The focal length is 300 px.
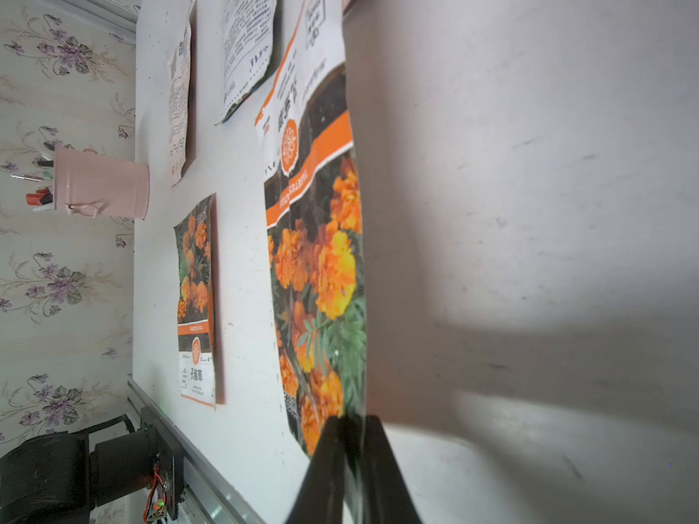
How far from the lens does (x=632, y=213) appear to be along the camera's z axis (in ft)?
0.22

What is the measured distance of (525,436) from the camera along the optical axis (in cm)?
8.6

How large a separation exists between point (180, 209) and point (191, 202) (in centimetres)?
4.0

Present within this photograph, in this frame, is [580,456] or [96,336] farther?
[96,336]

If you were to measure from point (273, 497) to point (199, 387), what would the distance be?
136 mm

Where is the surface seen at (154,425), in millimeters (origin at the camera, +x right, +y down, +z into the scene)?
(-257, 200, 391)

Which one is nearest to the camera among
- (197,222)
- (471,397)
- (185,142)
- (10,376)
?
(471,397)

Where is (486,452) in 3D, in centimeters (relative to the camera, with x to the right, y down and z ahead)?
(4.2, 5.5, 9.4)

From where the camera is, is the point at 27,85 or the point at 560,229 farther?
the point at 27,85

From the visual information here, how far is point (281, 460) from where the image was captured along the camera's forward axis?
7.10 inches

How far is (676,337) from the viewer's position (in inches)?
2.52

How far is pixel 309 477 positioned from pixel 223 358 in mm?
202

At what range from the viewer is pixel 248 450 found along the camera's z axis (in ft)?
0.69

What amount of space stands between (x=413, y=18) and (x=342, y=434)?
0.13m

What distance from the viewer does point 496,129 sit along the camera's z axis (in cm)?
8.8

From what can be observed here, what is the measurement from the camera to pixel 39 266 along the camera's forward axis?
55.3 centimetres

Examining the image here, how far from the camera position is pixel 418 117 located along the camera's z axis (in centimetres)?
10.7

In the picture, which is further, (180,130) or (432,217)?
(180,130)

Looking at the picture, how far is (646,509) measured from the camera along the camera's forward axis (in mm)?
68

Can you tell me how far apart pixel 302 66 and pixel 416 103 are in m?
0.05

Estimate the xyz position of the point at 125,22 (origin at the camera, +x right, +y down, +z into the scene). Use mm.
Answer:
(-500, -499, 660)

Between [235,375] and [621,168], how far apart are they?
242mm

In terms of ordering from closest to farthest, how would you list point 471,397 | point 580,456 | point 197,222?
point 580,456 → point 471,397 → point 197,222
